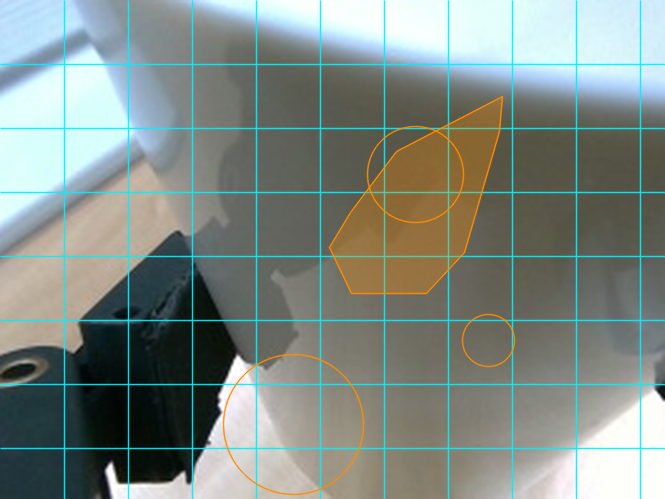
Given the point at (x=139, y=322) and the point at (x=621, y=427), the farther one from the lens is the point at (x=621, y=427).
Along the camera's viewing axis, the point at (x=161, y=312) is 76 mm out.
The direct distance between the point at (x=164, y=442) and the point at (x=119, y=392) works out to 9 mm.
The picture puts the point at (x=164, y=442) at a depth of 77 mm.
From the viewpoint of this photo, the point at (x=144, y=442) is 78 mm away.
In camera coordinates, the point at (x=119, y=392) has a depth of 76 mm.
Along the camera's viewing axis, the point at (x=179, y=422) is 78 mm out.
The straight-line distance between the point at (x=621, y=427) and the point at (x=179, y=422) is 168 mm.
